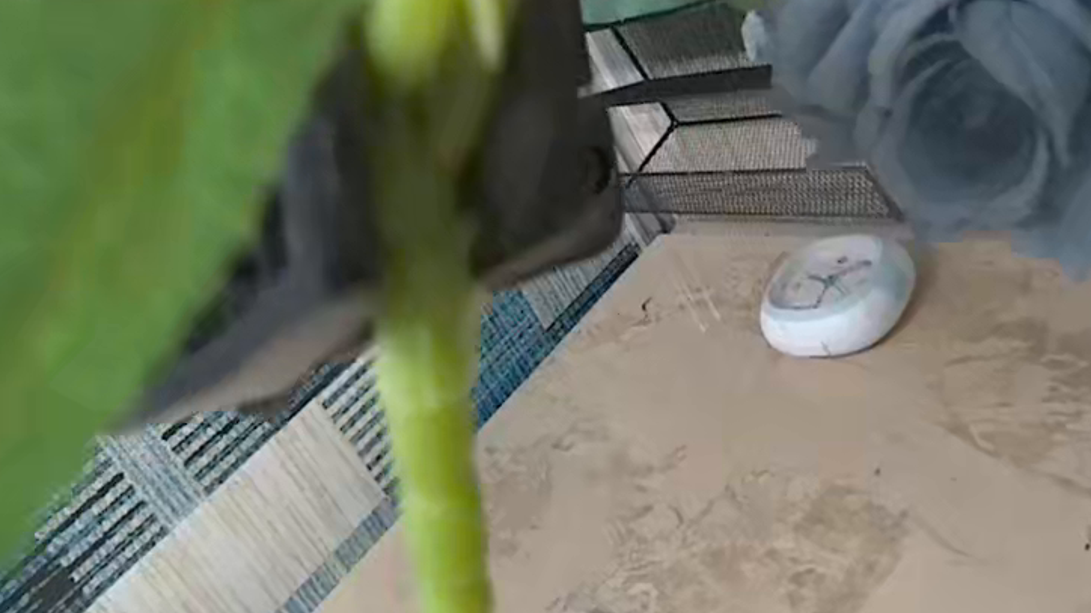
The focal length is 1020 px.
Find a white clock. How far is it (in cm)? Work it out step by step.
Pixel: (834, 304)
Edges: (764, 295), (910, 295)
Span in the image = 910 - 764 = 146 px
Actual span ≈ 10.2 cm
Depth = focal length · actual span / span in the image = 1020 · 10.2 / 146 = 71.3 cm
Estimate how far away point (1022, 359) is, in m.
0.603
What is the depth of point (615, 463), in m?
0.738
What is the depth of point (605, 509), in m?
0.700
